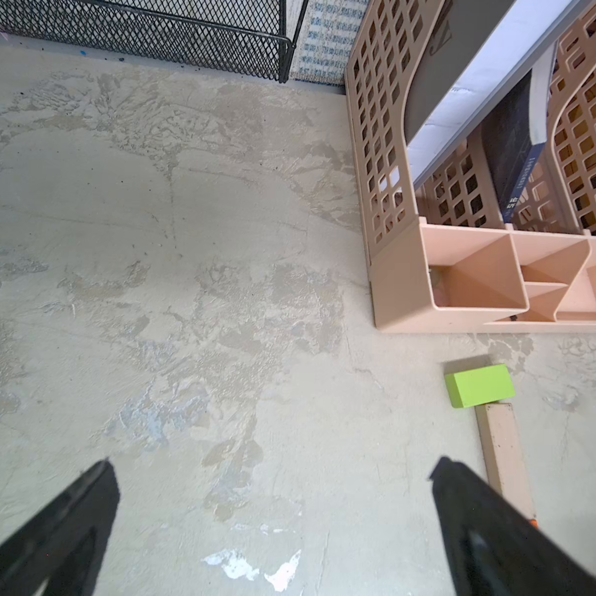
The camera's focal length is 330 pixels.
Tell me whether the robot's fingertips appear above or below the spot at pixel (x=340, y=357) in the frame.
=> below
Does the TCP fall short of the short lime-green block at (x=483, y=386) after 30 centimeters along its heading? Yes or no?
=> no
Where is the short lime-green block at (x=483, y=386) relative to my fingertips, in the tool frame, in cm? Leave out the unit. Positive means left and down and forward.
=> -18.6, 12.9, 18.0
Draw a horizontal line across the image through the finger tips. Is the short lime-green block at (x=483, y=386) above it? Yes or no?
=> yes
